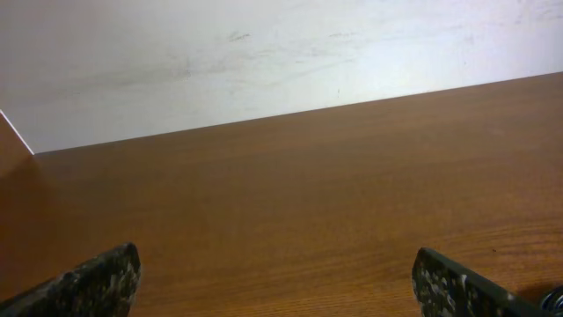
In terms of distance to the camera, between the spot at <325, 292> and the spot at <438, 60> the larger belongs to the spot at <438, 60>.
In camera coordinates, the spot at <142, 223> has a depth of 38.9 centimeters.
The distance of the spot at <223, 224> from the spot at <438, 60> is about 53.8 centimeters.
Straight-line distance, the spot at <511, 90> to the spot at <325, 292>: 58.3 centimeters.
